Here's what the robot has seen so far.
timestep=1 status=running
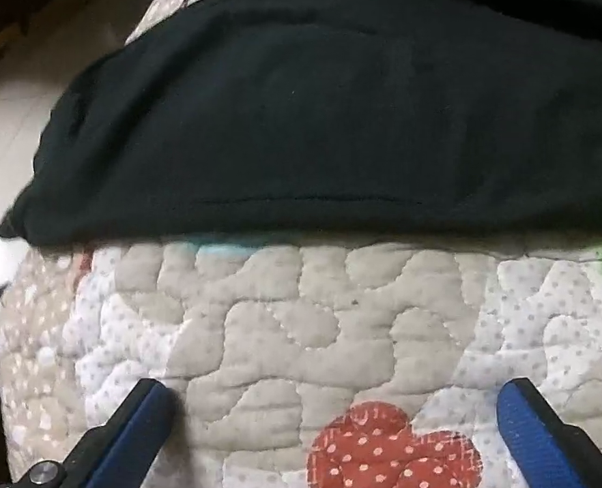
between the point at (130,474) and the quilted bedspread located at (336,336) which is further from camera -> quilted bedspread located at (336,336)
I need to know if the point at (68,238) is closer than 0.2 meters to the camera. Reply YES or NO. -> YES
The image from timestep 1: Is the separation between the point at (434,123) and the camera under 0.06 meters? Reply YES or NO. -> NO
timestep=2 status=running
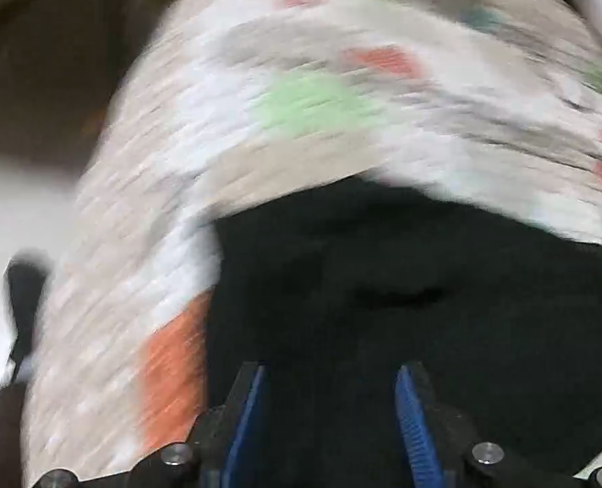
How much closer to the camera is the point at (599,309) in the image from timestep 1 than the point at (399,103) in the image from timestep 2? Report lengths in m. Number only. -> 0.237
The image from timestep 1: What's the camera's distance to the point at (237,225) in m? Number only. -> 0.134
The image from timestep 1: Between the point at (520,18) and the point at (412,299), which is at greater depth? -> point at (520,18)
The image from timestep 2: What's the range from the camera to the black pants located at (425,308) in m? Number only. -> 0.223
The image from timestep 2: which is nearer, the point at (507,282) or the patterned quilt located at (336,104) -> point at (507,282)
